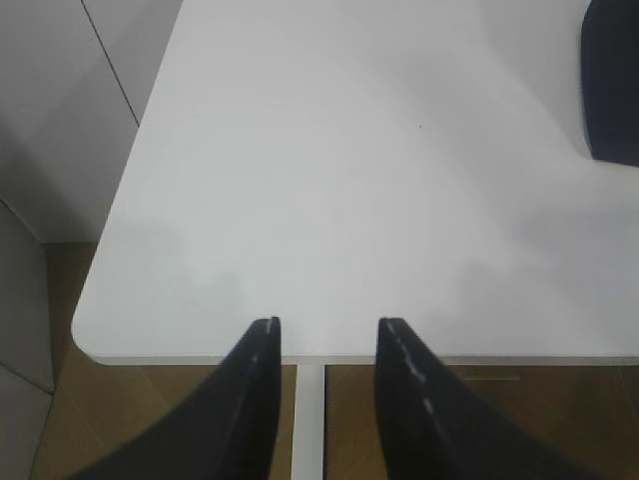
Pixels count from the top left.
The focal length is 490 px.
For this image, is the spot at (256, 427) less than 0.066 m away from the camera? no
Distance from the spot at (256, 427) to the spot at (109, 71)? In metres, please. 0.989 m
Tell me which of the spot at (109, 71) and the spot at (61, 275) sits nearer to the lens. the spot at (109, 71)
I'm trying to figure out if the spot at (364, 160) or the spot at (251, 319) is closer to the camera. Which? the spot at (251, 319)
